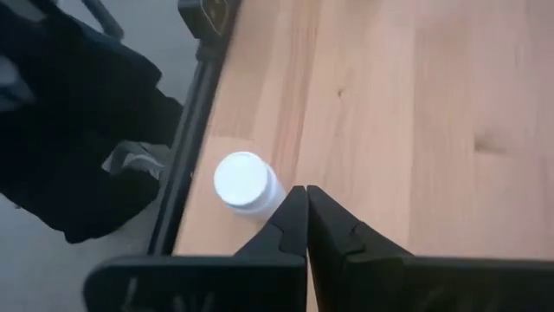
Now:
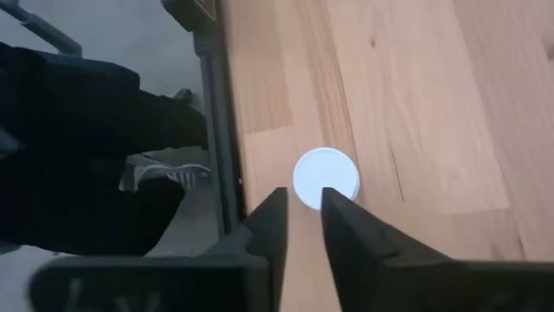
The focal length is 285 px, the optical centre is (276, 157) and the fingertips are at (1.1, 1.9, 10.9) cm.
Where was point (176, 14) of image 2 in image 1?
[186, 18]
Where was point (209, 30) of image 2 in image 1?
[213, 42]
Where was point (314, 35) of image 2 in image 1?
[295, 73]
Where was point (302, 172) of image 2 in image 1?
[224, 173]
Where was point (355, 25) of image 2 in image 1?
[330, 75]
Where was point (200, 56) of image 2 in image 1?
[199, 61]
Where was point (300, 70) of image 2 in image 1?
[273, 99]
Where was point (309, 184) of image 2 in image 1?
[230, 185]
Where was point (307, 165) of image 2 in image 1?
[229, 169]
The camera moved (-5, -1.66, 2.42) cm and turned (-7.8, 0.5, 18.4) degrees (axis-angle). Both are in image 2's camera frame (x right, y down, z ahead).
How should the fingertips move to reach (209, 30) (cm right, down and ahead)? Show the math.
Match in image 1: (213, 42)
Lens distortion: small
With the camera's turn undone = (213, 42) rotated by (7.8, -0.5, -18.4) degrees = (165, 23)
Disparity in x = 165 - 209 = -44 px
Pixels from centre = 165 - 276 = -111 px
Depth = (focal length · move right - pixels from centre · move ahead) / disparity = (285 · (-5) - (-111) · 2.42) / (-44) = (-1425 - (-268.62)) / (-44) = -1156.38 / (-44) = 26.3 cm
Right of the camera = (x - centre x) · depth / focal length = (209 - 276) · 26.3 / 285 = -6.2 cm
Down from the camera = (y - centre y) · depth / focal length = (30 - 157) · 26.3 / 285 = -11.7 cm
From the fingertips = (right, down, depth) - fingertips = (-6.2, -11.7, 26.3) - (1.1, 1.9, 10.9) = (-7.3, -13.6, 15.4) cm
Is that point where the fingertips would close? no
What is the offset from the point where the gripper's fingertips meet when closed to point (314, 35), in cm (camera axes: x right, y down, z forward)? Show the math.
Match in image 1: (295, 73)
Lens distortion: small
With the camera's turn undone = (295, 73) rotated by (7.8, -0.5, -18.4) degrees = (258, 28)
Disparity in x = 258 - 314 = -56 px
Pixels from centre = 258 - 276 = -18 px
Depth = (focal length · move right - pixels from centre · move ahead) / disparity = (285 · (-5) - (-18) · 2.42) / (-56) = (-1425 - (-43.56)) / (-56) = -1381.44 / (-56) = 24.7 cm
Right of the camera = (x - centre x) · depth / focal length = (314 - 276) · 24.7 / 285 = 3.3 cm
Down from the camera = (y - centre y) · depth / focal length = (35 - 157) · 24.7 / 285 = -10.6 cm
From the fingertips = (right, down, depth) - fingertips = (3.3, -10.6, 24.7) - (1.1, 1.9, 10.9) = (2.2, -12.5, 13.8) cm
Is that point where the fingertips would close? no
